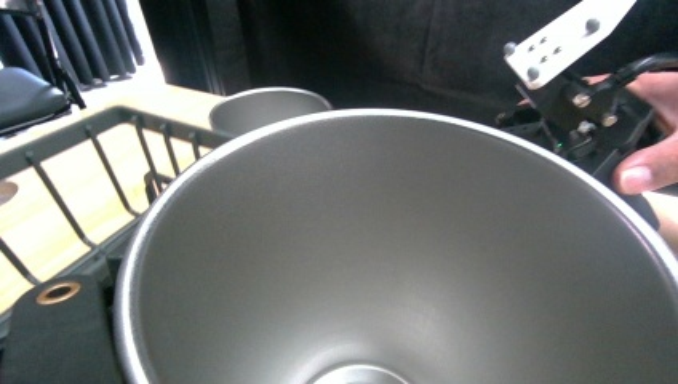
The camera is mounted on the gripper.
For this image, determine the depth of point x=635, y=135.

approximately 17.9 cm

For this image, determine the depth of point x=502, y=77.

approximately 96.5 cm

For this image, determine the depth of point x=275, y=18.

approximately 124.7 cm

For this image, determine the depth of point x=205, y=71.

approximately 128.4 cm

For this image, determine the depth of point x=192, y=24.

approximately 118.7 cm

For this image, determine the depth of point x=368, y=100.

approximately 121.7 cm

